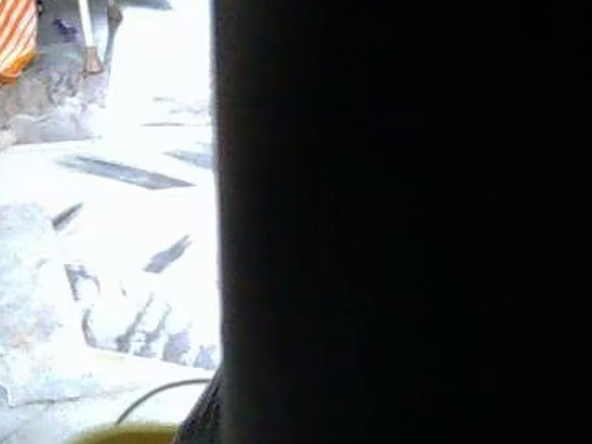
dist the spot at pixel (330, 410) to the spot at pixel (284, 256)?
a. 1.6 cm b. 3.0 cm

a

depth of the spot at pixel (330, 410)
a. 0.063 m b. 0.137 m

a

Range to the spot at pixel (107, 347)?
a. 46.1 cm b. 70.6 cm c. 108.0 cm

c

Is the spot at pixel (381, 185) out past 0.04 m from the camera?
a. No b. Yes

b

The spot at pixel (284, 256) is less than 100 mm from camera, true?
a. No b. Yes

b

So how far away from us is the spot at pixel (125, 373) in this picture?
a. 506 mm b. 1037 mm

b

